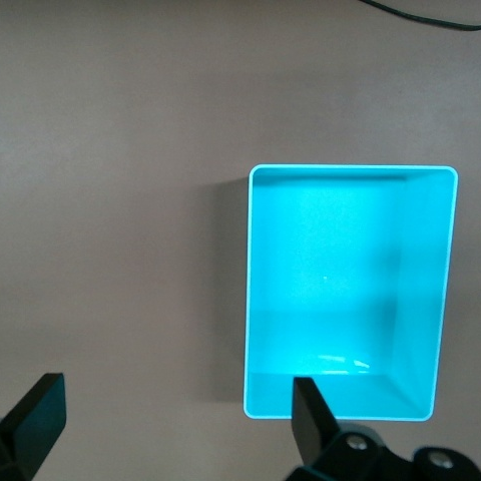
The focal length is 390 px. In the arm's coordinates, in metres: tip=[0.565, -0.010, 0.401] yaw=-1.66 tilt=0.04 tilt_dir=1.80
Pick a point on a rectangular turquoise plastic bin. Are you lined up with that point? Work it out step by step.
Rectangular turquoise plastic bin: pixel (427, 291)
Where the gripper would land: (208, 247)
Error right in the picture ≈ 0.281 m
Error up in the picture ≈ -0.049 m
Picture right, in the arm's axes = (cos(yaw), sin(yaw)) = (cos(-1.66), sin(-1.66)) = (-0.089, -0.996)
Picture up, in the arm's axes = (-sin(yaw), cos(yaw)) = (0.996, -0.089)
Move = error right × picture right + error up × picture up = 0.281 × (-0.089, -0.996) + (-0.049) × (0.996, -0.089) = (-0.074, -0.276) m
New position = tip + move = (0.565, -0.010) + (-0.074, -0.276) = (0.491, -0.286) m
Distance to move = √((-0.074)² + (-0.276)²) = 0.286 m
Lined up (within 0.02 m)? 0.286 ≥ 0.02, so no
